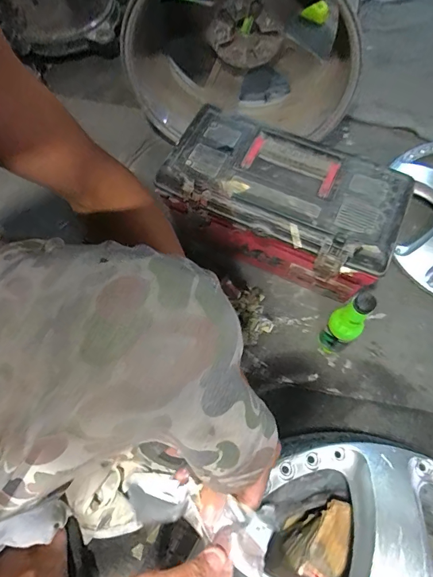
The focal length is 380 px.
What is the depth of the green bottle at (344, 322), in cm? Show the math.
Edge pixels: (374, 296), (320, 350)
Physical span ≈ 13.0 cm
Apparent span = √((374 − 320)² + (350 − 296)²) = 76 px
Distance from the camera = focal length × physical span ÷ apparent span = 380 × 13.0 ÷ 76 = 65.0 cm
